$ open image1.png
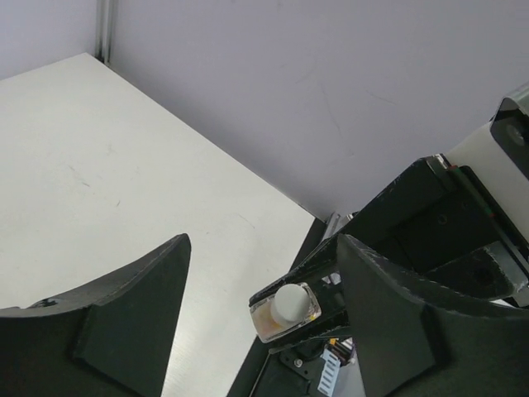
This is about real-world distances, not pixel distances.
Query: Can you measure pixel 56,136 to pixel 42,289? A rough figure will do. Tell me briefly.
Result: ~31 centimetres
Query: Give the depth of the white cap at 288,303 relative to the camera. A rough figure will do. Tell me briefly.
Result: Roughly 16 centimetres.
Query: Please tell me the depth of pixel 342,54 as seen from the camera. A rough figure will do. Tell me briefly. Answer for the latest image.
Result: Around 61 centimetres.
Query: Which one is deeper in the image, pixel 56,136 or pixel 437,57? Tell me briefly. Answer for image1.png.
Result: Pixel 56,136 is deeper.
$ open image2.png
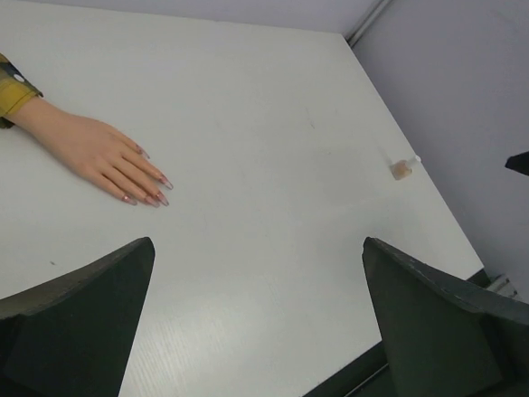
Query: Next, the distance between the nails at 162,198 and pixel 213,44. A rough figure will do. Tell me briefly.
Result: My estimate is 38 centimetres.
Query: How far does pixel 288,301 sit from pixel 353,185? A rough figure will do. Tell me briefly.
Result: Close to 29 centimetres.
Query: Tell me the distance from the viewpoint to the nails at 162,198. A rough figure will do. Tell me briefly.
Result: It's about 50 centimetres away.
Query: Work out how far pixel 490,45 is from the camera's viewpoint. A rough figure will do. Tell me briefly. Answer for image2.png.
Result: Around 75 centimetres.
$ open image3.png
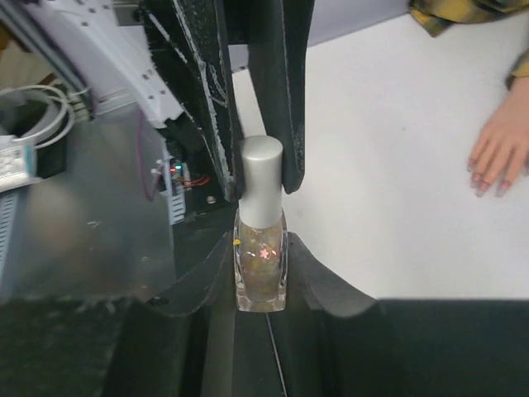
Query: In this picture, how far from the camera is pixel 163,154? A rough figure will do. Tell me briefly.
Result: I'd estimate 65 centimetres.
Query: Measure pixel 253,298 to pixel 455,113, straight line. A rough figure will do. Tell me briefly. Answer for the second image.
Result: Roughly 67 centimetres.
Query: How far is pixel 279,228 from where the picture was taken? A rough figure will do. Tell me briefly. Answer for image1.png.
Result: It's 73 centimetres away.
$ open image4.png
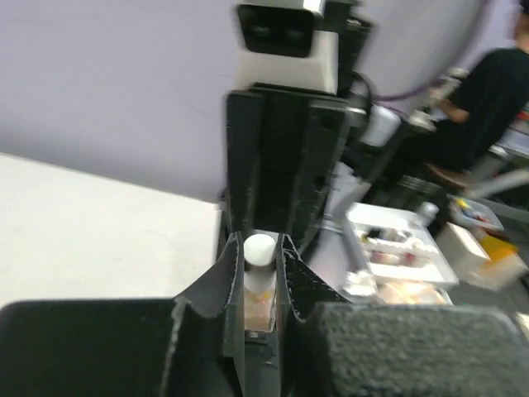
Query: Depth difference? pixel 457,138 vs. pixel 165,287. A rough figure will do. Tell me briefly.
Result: By about 106 centimetres.
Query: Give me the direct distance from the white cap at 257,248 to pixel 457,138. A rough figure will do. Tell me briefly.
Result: Close to 186 centimetres.
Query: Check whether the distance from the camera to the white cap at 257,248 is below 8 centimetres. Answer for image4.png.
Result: no
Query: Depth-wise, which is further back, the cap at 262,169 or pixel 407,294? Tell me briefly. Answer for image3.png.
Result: I think pixel 407,294.
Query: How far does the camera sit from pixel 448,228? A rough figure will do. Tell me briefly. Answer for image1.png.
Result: About 16 centimetres from the camera.
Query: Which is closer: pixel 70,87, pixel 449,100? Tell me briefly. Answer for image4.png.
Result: Pixel 70,87, by the look of it.
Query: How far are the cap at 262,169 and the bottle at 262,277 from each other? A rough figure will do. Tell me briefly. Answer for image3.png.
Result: I'd say 4 centimetres.
